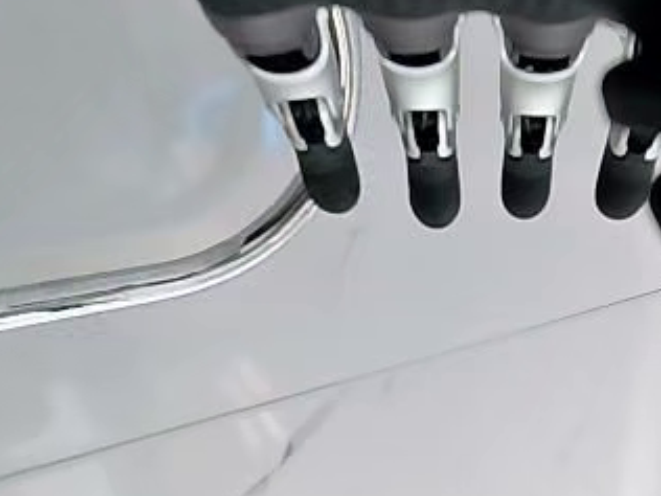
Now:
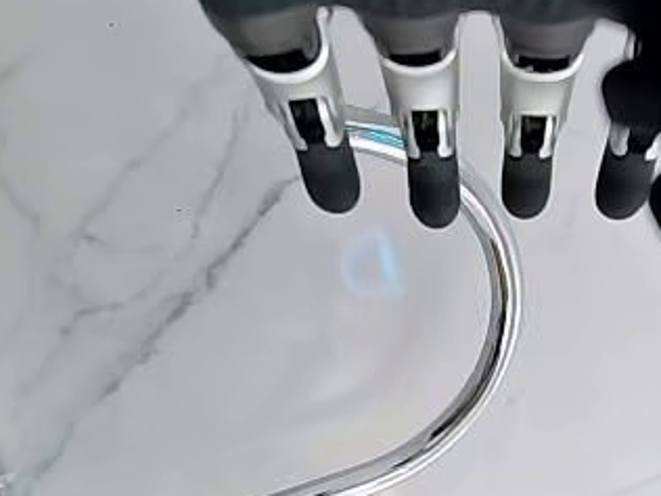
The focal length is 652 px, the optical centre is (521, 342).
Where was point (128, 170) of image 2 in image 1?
out of view
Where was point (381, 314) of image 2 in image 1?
[196, 98]
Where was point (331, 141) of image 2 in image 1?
on the gripper
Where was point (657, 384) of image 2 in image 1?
[521, 234]
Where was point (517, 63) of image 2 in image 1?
on the gripper
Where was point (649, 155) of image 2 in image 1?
on the gripper
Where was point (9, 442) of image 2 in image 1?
out of view
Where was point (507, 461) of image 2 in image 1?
[348, 297]
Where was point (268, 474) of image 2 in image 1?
[43, 275]
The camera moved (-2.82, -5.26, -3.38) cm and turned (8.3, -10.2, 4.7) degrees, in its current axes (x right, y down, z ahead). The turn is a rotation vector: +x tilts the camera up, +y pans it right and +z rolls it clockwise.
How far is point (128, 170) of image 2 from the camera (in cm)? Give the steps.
Match in image 1: out of view, so can't triangulate
Depth ≈ 39.1 cm
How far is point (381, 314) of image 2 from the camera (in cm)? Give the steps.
Match in image 1: (196, 98)
Lens distortion: small
Without the rotation = (196, 98) rotated by (-8.3, 10.2, -4.7) degrees = (327, 233)
Disparity in y = 233 - 314 = -81 px
Pixels from centre = 233 - 342 = -109 px
Depth = (focal length · move down - pixels from centre · move ahead) / disparity = (652 · (-5.26) - (-109) · (-3.38)) / (-81) = (-3429.52 - 368.42) / (-81) = -3797.94 / (-81) = 46.9 cm
